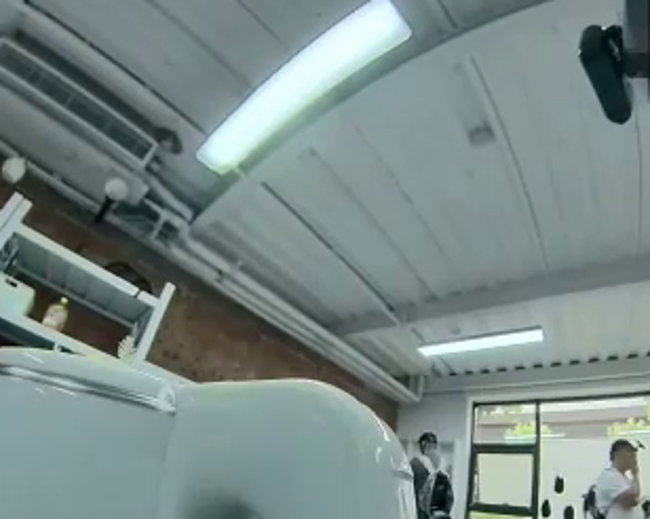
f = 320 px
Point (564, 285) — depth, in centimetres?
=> around 215.2 centimetres
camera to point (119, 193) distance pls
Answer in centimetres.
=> around 187.9 centimetres
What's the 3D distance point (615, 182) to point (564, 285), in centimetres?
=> around 89.5 centimetres
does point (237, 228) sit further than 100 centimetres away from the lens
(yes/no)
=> yes
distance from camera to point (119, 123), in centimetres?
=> around 178.7 centimetres
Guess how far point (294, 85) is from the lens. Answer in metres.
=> around 1.371 metres
